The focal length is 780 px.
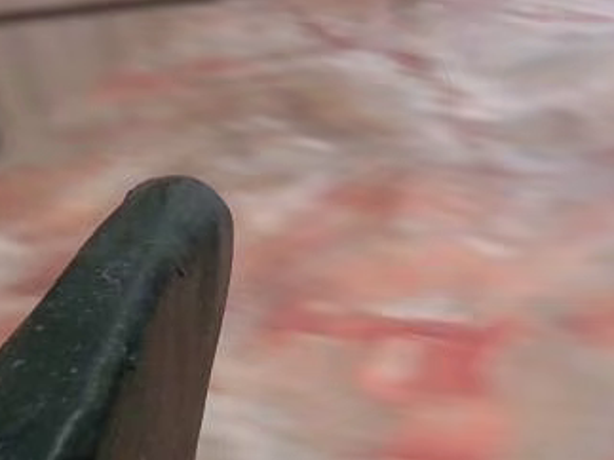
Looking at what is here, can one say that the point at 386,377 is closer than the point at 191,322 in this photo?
No

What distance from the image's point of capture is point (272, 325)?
0.299 meters

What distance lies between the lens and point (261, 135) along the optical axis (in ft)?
1.621

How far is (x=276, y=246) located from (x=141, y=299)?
28.2cm

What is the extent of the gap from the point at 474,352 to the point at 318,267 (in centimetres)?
9.1

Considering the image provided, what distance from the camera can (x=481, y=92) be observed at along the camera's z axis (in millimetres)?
506

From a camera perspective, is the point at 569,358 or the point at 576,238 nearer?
the point at 569,358

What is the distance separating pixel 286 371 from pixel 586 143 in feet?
0.741

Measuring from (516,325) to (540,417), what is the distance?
0.046 meters

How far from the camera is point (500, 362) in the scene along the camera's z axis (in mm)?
257

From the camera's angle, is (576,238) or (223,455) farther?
(576,238)

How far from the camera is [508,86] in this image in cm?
51.1

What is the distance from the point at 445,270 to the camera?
1.026 feet

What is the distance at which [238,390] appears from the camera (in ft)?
0.882

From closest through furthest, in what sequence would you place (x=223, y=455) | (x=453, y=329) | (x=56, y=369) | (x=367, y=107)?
(x=56, y=369), (x=223, y=455), (x=453, y=329), (x=367, y=107)

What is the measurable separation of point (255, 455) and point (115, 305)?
17.8cm

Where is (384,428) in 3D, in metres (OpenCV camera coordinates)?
(0.024, 0.061, 0.240)

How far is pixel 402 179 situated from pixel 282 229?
73mm

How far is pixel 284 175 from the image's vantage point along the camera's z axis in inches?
16.89

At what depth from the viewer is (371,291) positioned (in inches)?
12.16

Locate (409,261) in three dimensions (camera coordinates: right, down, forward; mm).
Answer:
(44, 13, 325)

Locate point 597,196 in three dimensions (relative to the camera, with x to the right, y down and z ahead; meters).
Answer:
(0.135, -0.015, 0.348)

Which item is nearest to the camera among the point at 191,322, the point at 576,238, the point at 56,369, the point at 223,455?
the point at 56,369
